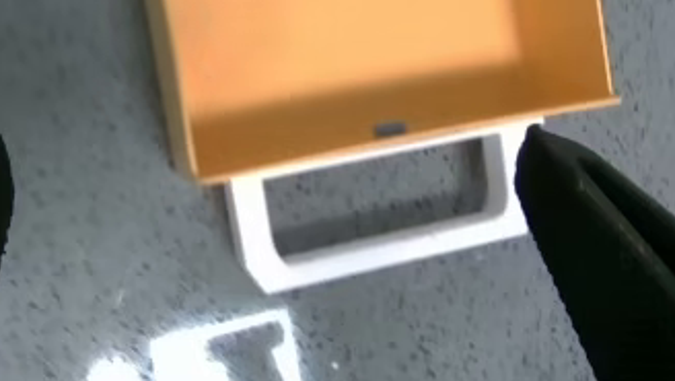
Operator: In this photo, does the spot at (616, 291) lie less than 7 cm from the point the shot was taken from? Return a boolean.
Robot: false
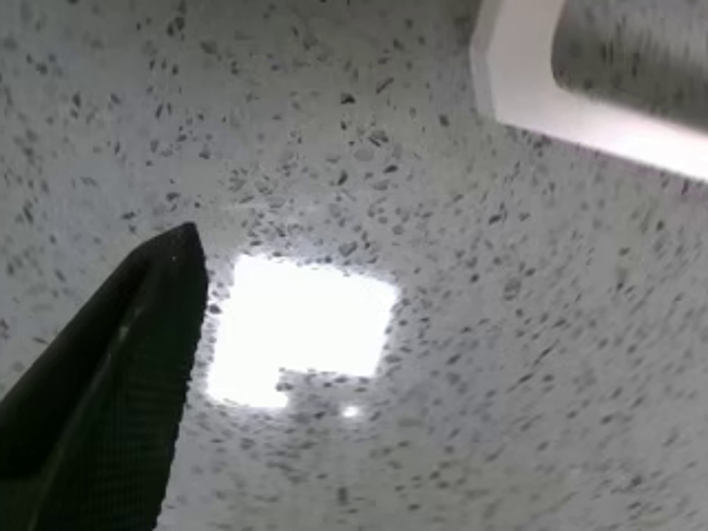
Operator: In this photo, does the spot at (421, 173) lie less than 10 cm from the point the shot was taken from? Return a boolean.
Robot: false
